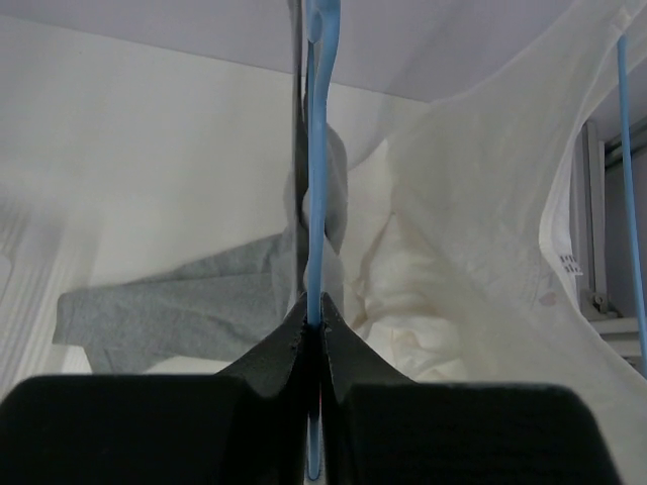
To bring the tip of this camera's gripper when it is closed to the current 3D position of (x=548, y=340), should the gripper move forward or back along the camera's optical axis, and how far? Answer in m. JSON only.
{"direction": "forward", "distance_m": 0.110}

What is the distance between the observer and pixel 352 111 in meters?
0.576

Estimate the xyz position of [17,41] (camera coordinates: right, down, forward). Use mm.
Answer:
(-441, -294, 565)

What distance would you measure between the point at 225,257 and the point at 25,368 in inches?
10.29

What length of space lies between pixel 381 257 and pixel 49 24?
23.23 inches

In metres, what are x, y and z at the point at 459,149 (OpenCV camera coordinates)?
(0.133, -0.095, 0.387)

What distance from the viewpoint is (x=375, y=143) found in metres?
0.565

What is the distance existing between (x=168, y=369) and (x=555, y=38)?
487 mm

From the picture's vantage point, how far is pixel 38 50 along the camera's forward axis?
564 millimetres

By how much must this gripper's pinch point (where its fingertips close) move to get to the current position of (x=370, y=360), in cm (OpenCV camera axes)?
(1.4, 0.5, -6.1)

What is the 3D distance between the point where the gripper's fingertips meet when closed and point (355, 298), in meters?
0.332

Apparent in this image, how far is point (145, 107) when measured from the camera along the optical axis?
55.3cm

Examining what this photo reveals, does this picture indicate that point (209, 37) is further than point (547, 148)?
Yes

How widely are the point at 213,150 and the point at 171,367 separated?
288 millimetres

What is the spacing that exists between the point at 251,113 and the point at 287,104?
5.4 centimetres

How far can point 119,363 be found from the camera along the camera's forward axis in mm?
454

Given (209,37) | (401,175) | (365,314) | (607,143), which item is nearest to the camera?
(365,314)

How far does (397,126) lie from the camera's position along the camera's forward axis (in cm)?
57.5

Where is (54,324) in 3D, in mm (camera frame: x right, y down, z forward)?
(-324, 95, 471)

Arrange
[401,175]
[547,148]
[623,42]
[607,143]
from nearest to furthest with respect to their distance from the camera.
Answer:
[623,42]
[547,148]
[401,175]
[607,143]

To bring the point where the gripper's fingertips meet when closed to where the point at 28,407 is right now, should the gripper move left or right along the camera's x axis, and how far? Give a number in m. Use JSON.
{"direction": "left", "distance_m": 0.021}

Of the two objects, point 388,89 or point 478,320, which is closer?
point 478,320

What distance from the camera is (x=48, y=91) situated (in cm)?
54.9

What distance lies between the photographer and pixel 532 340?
275mm

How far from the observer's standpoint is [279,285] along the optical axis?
50.1 cm

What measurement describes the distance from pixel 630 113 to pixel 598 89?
39.1 centimetres

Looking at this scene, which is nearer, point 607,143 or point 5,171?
point 5,171
